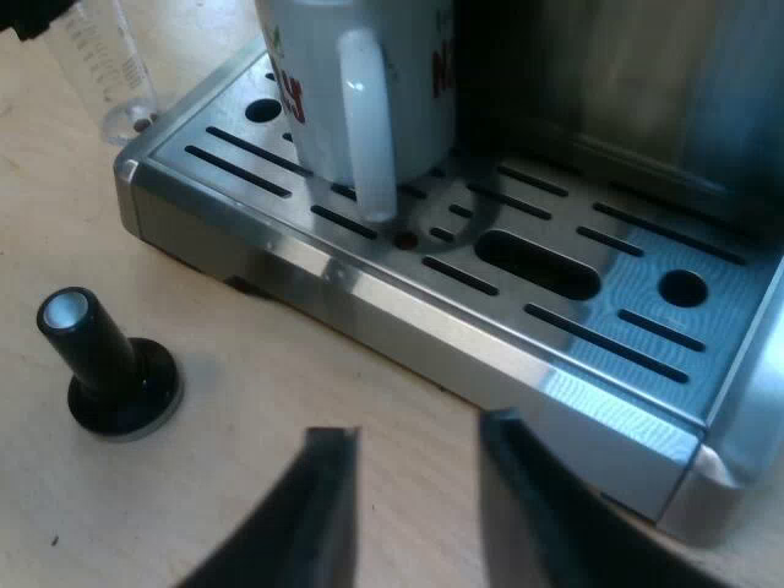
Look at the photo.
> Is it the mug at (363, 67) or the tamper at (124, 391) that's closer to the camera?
mug
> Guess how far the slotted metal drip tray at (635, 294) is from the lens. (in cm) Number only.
30.3
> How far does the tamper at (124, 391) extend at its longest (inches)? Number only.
2.9
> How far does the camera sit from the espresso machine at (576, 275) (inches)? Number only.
12.4
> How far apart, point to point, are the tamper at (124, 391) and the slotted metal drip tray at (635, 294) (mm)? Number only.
224
